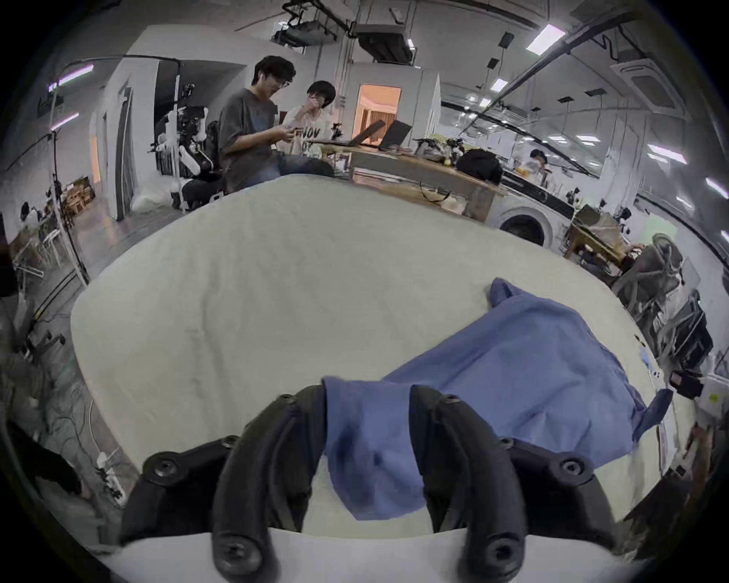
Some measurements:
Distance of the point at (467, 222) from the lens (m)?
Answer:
About 0.791 meters.
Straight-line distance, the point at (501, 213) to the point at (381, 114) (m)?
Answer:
About 5.477 meters.
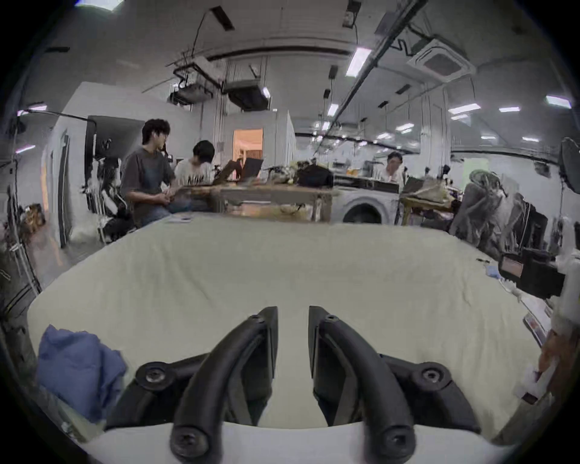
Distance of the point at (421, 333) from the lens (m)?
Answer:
About 0.243 meters.
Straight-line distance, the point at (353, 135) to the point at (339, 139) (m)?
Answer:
About 0.785 meters.
